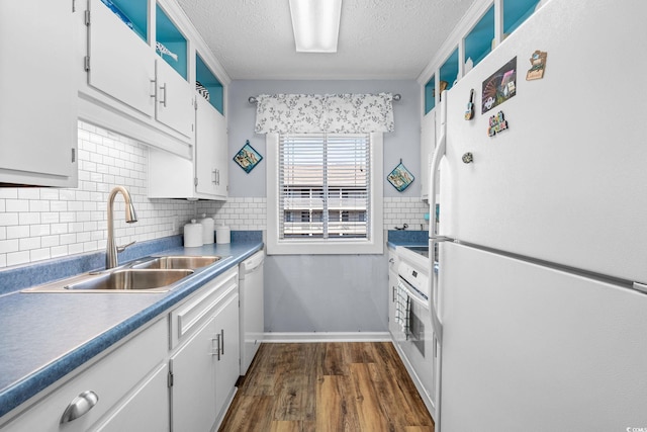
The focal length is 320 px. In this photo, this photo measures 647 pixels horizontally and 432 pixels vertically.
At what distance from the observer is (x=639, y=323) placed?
1.68ft

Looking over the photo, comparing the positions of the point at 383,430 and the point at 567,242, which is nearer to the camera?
the point at 567,242

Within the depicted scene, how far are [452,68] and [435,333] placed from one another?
2231 mm

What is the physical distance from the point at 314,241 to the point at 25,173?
8.04 feet

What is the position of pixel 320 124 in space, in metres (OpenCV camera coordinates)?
(-0.02, -0.86, 3.04)

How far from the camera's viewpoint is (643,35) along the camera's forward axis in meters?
0.50

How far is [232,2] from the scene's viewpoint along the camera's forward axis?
2.01m

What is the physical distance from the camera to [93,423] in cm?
79

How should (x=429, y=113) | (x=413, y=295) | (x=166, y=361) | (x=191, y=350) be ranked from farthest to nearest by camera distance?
1. (x=429, y=113)
2. (x=413, y=295)
3. (x=191, y=350)
4. (x=166, y=361)

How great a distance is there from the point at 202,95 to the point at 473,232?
2349 millimetres

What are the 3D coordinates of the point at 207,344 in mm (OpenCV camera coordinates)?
(-572, 635, 1590)

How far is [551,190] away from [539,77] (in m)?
0.26

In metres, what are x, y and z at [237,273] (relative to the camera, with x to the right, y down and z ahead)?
(-0.59, 0.39, 2.20)

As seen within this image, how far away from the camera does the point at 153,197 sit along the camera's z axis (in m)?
2.30

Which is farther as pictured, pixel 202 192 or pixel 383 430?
pixel 202 192

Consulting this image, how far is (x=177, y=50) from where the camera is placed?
226cm

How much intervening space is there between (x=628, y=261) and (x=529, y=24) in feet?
1.89

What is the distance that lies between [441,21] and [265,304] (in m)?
2.74

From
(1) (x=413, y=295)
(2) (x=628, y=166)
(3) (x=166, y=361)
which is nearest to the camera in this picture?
(2) (x=628, y=166)

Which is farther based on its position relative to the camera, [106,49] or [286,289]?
[286,289]

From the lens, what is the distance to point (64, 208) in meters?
1.50

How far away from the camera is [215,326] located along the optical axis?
5.66 feet

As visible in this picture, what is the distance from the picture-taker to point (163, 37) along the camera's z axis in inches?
86.7
